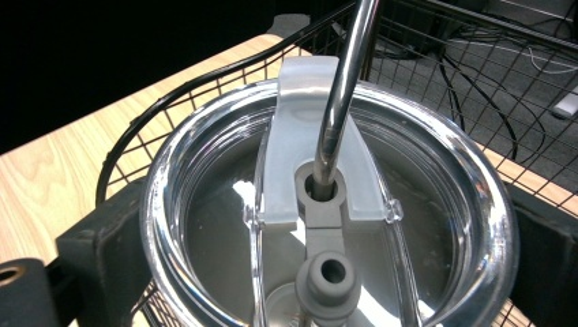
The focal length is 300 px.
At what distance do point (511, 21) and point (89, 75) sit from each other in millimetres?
2032

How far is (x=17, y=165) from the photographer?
1.015 ft

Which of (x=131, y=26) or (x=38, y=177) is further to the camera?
(x=131, y=26)

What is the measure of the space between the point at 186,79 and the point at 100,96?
27.33 inches

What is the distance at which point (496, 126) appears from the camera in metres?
1.164

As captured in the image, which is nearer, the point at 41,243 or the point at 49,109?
the point at 41,243

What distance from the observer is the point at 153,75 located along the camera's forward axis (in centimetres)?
102.0

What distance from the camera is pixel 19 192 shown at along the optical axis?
0.288 meters

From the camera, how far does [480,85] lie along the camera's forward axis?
133.5 centimetres

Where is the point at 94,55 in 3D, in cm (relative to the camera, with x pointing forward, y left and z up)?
(85.0, 56.0, 31.2)

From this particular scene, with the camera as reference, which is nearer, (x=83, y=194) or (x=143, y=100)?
(x=83, y=194)

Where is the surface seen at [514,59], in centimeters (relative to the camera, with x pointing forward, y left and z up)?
(143.6, -110.5, 50.8)

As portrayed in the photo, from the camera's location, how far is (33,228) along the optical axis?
10.36 inches

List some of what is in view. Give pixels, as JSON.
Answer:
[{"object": "metal straw", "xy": [345, 82]}, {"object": "grey slider", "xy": [300, 136]}]

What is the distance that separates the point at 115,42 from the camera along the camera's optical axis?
87.6cm

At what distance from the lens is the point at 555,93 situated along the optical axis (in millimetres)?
1274

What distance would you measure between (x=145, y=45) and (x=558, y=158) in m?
1.469

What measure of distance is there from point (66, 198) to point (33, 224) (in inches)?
1.26
